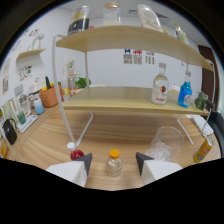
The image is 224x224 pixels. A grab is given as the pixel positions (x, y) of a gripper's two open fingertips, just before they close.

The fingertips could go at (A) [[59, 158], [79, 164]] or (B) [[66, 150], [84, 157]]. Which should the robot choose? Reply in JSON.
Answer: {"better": "B", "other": "misses"}

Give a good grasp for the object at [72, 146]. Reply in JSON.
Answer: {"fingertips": [[68, 156], [82, 149]]}

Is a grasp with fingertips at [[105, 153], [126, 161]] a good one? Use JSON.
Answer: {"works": true}

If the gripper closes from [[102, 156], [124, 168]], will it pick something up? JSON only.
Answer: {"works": true}

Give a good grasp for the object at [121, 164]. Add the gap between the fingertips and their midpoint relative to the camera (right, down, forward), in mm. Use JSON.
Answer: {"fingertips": [[107, 152], [122, 169]], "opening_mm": 53, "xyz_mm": [6, 101, 164]}

